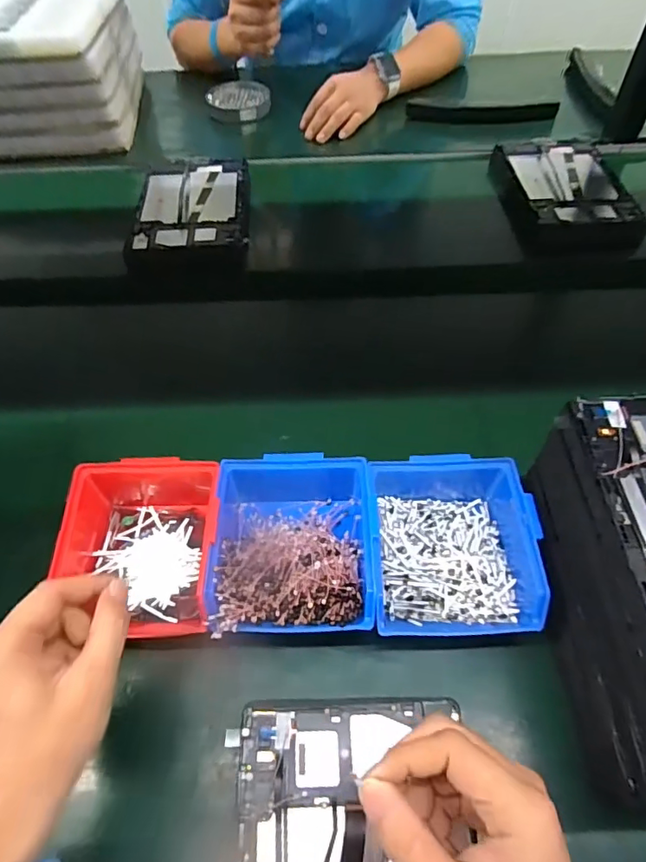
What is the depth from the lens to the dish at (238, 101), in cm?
94.8
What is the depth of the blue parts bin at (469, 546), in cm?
41.6
